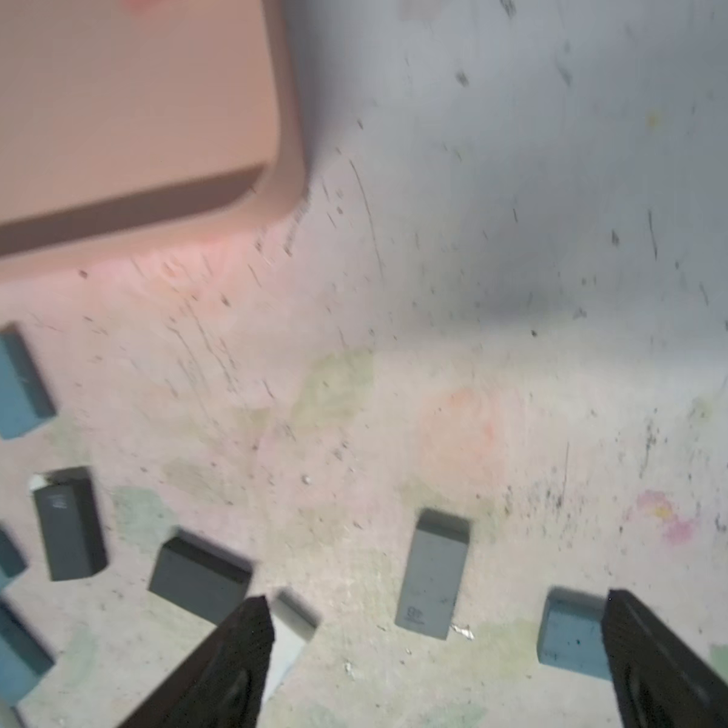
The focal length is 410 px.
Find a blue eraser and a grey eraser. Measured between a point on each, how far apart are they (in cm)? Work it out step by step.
Blue eraser: at (573, 637), depth ≈ 18.1 cm
Grey eraser: at (431, 577), depth ≈ 18.5 cm
Difference in the image plane ≈ 6.7 cm
Depth difference = 18.5 − 18.1 = 0.4 cm
Straight-line distance = √(difference in the image plane² + depth difference²) = √(6.7² + 0.4²) = 6.7 cm
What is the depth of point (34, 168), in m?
0.198
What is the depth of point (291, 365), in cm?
19.3
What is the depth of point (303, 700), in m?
0.205
